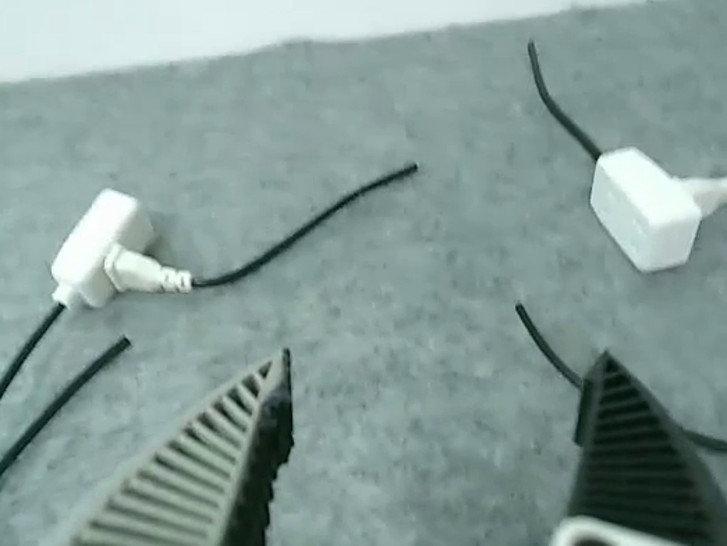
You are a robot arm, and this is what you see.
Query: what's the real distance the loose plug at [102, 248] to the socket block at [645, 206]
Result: 22.4 centimetres
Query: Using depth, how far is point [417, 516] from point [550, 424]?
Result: 5.7 centimetres
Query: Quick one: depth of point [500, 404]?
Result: 23.0 centimetres
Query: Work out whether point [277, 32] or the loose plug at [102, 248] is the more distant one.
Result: point [277, 32]
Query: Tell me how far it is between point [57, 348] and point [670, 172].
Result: 28.8 centimetres
